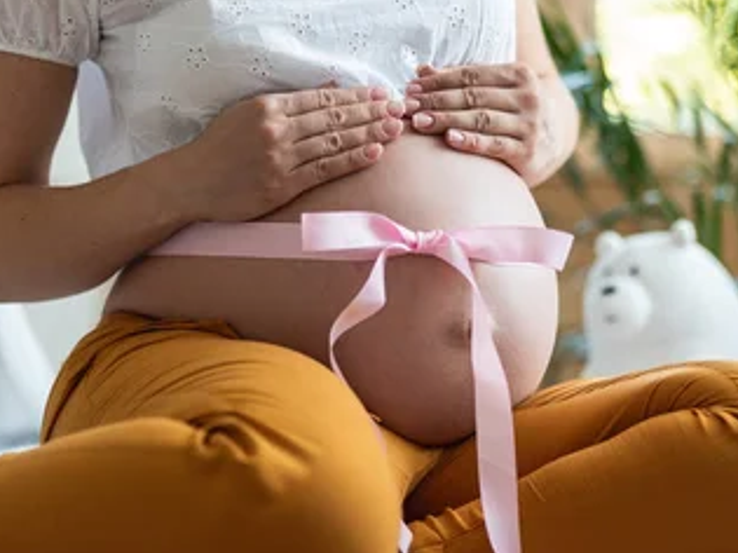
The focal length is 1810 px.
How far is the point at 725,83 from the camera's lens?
2669 mm

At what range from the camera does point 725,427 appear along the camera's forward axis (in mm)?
1140

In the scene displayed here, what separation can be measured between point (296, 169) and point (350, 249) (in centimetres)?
7

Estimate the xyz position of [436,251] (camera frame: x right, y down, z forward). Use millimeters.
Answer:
(46, -17, 1218)

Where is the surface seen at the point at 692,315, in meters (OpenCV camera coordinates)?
(0.37, 0.04, 2.06)

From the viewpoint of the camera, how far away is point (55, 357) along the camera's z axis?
2.21 metres

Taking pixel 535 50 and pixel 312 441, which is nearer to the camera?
pixel 312 441

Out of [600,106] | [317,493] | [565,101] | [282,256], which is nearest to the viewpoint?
[317,493]

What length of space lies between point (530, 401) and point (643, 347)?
80cm

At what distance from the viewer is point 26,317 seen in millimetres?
2153

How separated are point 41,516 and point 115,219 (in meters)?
0.29

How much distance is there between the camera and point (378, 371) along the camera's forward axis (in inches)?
48.3

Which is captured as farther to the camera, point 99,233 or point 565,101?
point 565,101

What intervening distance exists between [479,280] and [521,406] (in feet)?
0.35

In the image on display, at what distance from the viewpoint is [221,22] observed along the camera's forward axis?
4.12 feet

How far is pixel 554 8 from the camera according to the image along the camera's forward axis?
2.64 meters

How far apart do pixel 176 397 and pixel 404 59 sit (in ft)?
1.20

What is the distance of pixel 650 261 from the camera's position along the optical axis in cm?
209

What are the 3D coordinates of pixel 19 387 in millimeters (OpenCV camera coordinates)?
(-367, 117, 1930)

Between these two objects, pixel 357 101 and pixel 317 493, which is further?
pixel 357 101

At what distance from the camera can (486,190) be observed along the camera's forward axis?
4.22 feet

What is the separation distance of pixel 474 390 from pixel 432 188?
144mm

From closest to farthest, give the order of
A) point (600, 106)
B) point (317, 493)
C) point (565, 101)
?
point (317, 493) < point (565, 101) < point (600, 106)
